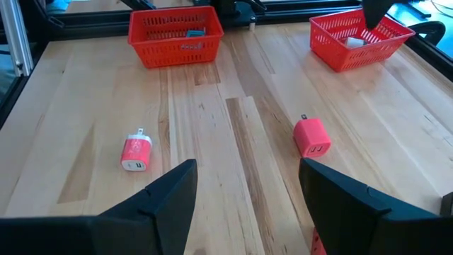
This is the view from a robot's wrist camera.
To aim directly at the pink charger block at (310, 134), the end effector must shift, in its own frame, down.
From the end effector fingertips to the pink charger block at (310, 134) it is 19.6 cm.
